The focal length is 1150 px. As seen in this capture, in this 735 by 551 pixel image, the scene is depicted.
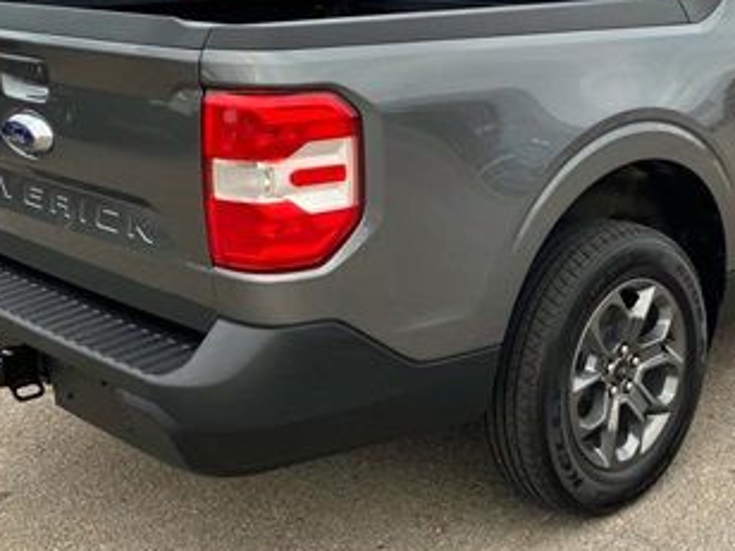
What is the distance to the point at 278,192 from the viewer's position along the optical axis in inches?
92.7

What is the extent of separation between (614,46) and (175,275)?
1.25 metres

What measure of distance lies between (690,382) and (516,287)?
0.81 metres

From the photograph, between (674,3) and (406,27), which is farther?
(674,3)

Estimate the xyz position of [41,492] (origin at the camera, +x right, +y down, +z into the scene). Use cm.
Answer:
(-91, 61, 348)

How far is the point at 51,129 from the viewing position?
2.85 meters

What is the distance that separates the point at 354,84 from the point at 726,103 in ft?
4.41

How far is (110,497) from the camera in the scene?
135 inches

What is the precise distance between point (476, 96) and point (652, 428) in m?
1.17

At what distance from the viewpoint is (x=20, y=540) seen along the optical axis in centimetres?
325

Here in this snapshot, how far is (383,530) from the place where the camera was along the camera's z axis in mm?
3162

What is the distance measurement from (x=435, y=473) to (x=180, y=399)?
1.20 metres

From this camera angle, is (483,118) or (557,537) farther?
(557,537)

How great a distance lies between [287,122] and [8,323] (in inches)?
40.1

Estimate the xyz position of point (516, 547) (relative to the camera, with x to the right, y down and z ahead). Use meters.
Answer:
(0.39, 0.70, 3.03)

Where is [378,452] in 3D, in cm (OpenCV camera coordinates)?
(4, 53, 362)

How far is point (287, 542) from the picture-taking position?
10.3ft

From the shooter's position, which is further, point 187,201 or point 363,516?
point 363,516

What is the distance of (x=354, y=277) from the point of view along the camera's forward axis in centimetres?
246

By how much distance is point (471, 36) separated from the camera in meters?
2.63

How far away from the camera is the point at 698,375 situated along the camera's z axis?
10.7 feet
